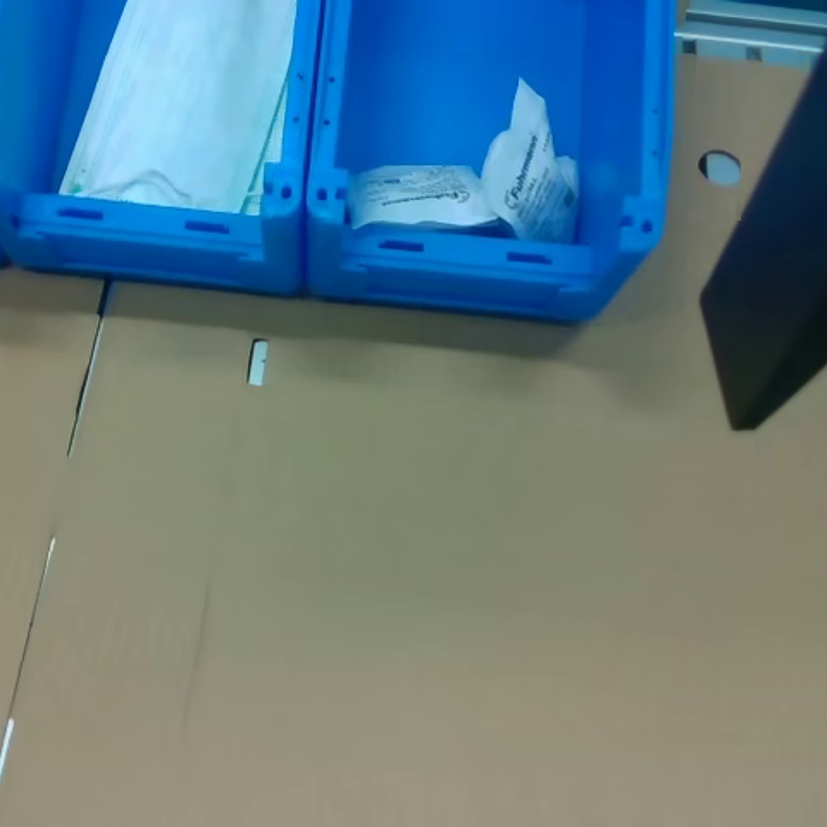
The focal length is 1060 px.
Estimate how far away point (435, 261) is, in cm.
49.8
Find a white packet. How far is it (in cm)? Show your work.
Position in the image: (531, 185)
Edges: (530, 88), (530, 240)
Size in pixels = 240 - 88 = 152 px
Real size ~ 7.4 cm
Distance = focal length * real size / size in pixels = 1060 * 7.4 / 152 = 51.6 cm
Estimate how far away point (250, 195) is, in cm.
55.4
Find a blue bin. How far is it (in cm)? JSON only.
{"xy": [421, 76], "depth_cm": 60.0}
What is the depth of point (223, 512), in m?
0.496
